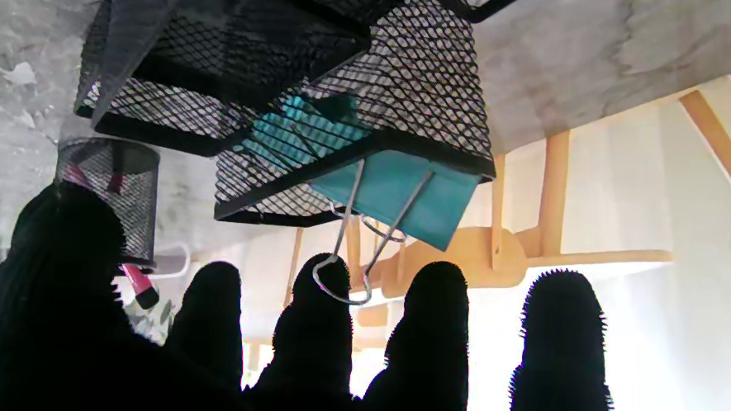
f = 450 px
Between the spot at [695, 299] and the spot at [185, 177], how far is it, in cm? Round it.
40 centimeters
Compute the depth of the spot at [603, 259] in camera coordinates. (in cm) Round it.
33 centimeters
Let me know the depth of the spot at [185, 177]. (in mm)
427 millimeters
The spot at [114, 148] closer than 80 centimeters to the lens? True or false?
true
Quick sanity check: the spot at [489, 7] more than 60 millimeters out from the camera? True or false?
true
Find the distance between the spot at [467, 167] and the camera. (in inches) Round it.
5 inches
